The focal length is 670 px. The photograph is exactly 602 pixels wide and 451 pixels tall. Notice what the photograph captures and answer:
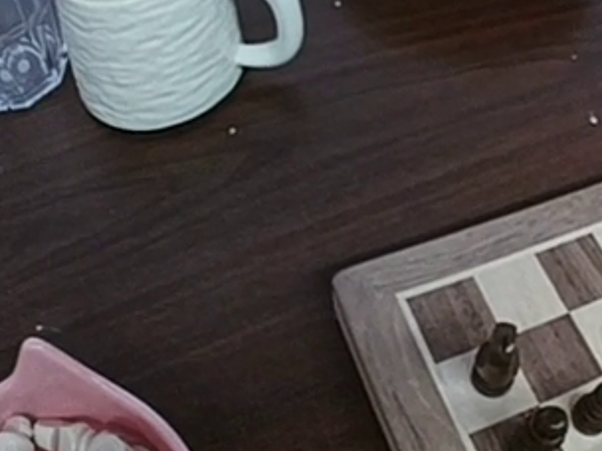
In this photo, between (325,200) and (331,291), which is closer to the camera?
(331,291)

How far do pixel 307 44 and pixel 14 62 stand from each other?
0.178 meters

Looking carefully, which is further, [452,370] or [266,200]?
[266,200]

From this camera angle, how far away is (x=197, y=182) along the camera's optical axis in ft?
1.117

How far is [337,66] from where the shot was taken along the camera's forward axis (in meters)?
0.382

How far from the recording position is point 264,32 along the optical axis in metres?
0.407

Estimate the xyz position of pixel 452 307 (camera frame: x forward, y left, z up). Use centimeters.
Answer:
(26.1, -6.0, -3.3)

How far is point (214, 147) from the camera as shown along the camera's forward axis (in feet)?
1.163

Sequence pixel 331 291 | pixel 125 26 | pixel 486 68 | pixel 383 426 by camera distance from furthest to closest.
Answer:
pixel 486 68 → pixel 125 26 → pixel 331 291 → pixel 383 426

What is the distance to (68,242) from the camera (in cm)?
32.7

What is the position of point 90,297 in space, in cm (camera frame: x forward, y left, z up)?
(30.8, 10.1, -3.5)

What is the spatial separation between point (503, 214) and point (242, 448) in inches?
6.47

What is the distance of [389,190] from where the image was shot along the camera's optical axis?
32.8 cm

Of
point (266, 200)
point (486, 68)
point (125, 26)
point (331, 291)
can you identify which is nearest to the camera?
point (331, 291)

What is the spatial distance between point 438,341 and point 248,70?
208mm

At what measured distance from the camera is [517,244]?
10.79 inches

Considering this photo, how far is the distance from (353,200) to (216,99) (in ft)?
0.326

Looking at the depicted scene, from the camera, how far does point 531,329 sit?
252mm

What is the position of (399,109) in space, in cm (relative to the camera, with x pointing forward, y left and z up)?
(35.8, -5.3, 6.3)

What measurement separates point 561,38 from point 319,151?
6.94 inches

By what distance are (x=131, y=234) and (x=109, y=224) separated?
14mm

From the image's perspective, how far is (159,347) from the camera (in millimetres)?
290

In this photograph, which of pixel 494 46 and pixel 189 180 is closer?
pixel 189 180
